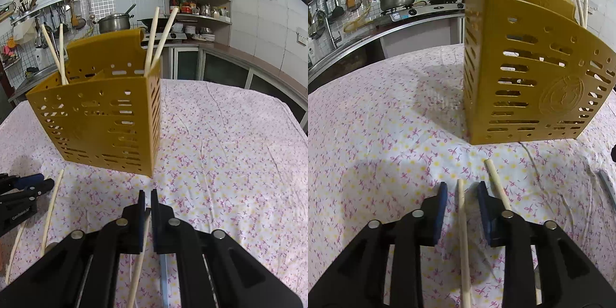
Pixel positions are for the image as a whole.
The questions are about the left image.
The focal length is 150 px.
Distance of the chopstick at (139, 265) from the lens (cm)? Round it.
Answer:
12
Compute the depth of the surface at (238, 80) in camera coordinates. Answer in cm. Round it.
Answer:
90
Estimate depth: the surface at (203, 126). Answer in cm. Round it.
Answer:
25
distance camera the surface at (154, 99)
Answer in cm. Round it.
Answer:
14
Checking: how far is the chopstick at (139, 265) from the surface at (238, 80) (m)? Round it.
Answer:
1.26
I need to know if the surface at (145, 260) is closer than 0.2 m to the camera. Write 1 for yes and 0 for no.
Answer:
1
